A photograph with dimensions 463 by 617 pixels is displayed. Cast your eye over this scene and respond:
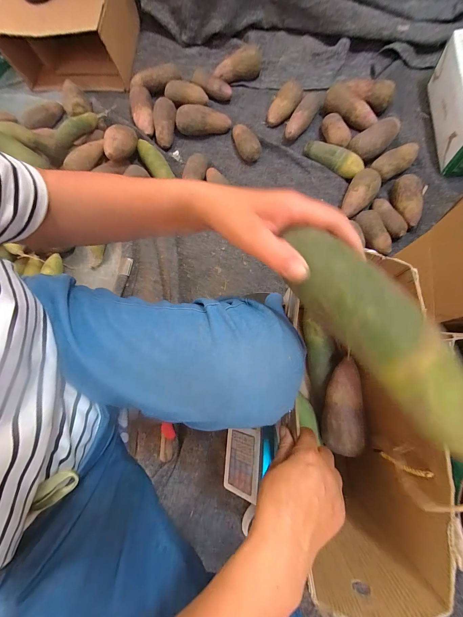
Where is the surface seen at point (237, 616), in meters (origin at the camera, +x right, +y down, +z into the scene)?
(0.004, 0.212, 0.180)

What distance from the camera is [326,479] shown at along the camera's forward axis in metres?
0.238

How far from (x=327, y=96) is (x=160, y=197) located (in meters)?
0.831

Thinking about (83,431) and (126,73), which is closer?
(83,431)

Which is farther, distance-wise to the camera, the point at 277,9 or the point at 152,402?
the point at 277,9

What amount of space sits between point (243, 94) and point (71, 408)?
42.81 inches

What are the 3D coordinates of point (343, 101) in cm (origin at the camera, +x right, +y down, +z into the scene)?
(33.2, -61.2, 77.2)

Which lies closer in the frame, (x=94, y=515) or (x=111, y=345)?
(x=111, y=345)

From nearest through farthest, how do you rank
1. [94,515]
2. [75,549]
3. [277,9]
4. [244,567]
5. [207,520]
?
[244,567] → [75,549] → [94,515] → [207,520] → [277,9]

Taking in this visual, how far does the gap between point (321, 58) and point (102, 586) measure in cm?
137.1

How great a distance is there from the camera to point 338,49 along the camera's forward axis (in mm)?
877

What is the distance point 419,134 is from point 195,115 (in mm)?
714

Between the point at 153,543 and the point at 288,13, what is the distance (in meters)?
1.393

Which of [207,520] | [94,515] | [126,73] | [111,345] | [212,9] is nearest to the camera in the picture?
[111,345]

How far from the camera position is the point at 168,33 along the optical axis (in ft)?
3.119

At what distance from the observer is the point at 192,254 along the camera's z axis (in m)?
0.736

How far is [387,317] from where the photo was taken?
0.544 feet

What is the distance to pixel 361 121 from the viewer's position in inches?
31.22

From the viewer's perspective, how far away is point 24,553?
0.279 m

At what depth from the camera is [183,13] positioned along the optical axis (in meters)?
0.857

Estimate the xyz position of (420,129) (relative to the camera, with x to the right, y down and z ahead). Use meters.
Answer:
(0.612, -0.582, 0.847)

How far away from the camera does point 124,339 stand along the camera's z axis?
24.3 cm

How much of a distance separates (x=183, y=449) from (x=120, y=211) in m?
0.551
